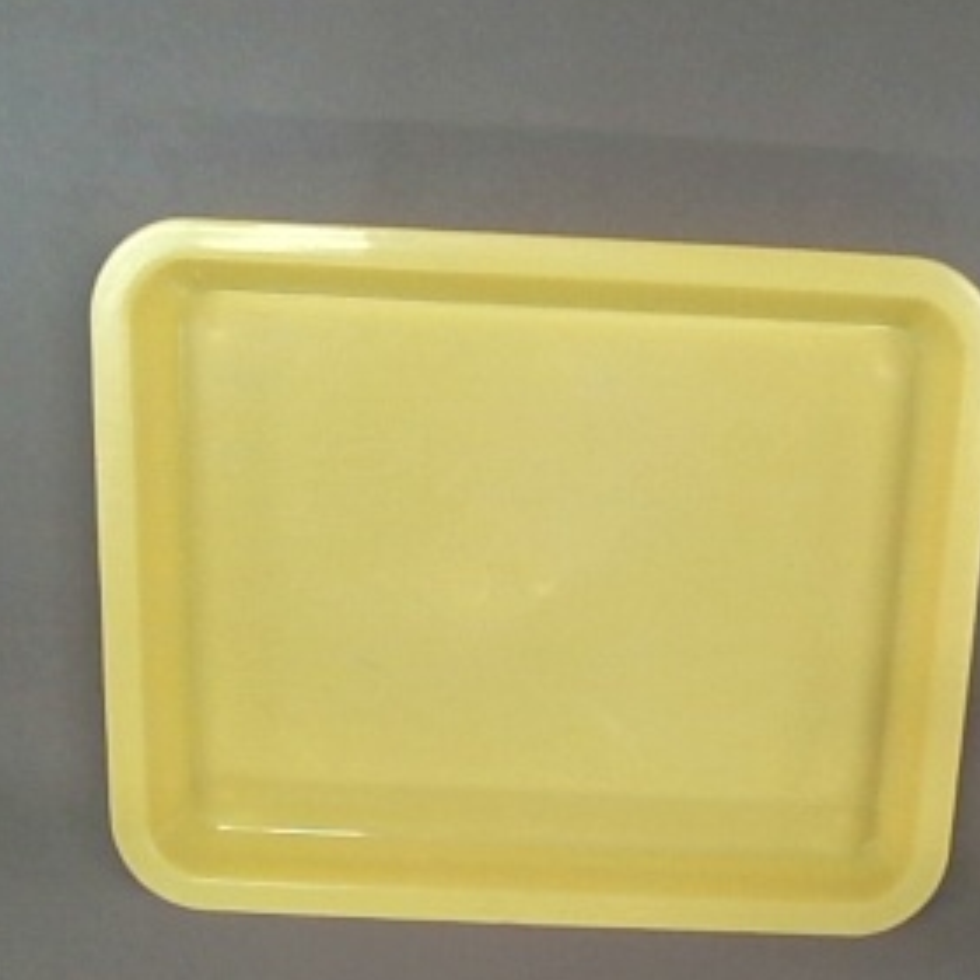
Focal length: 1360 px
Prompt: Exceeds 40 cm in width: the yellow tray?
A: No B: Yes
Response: A

